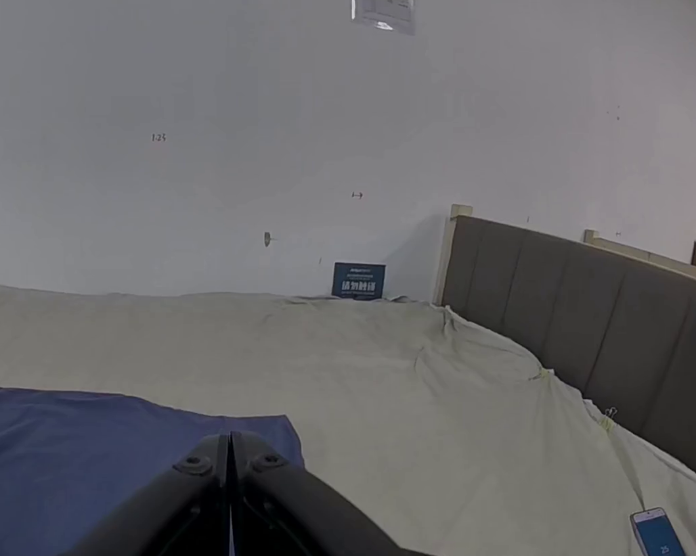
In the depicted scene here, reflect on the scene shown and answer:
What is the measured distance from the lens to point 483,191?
1.34 m

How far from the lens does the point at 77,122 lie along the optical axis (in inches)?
32.97

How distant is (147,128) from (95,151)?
17.0 cm

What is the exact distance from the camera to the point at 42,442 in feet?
1.13

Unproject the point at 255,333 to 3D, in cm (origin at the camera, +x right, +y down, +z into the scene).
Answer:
(-20.2, 12.5, 83.4)

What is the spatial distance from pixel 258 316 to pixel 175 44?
31.86 inches

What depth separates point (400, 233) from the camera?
49.81 inches

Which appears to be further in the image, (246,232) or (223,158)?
(246,232)

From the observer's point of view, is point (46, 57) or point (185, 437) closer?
point (185, 437)

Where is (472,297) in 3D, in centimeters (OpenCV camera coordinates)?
(35.9, 5.6, 108.1)

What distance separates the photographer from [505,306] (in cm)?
94.8

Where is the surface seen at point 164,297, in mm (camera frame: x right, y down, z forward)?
(-509, 57, 992)

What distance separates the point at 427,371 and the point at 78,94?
3.775 ft

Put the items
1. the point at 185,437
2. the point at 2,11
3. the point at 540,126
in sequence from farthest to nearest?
the point at 540,126
the point at 2,11
the point at 185,437

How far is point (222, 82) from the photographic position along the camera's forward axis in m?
0.96

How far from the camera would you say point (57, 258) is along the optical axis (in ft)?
2.98

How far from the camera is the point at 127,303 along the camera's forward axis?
35.21 inches

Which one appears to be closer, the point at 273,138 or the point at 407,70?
the point at 273,138

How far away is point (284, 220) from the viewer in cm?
112.5

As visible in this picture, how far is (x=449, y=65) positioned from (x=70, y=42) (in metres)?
1.21

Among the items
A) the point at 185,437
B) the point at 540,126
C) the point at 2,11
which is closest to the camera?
the point at 185,437

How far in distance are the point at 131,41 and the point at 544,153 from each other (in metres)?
1.51

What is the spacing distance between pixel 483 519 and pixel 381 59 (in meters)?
1.19
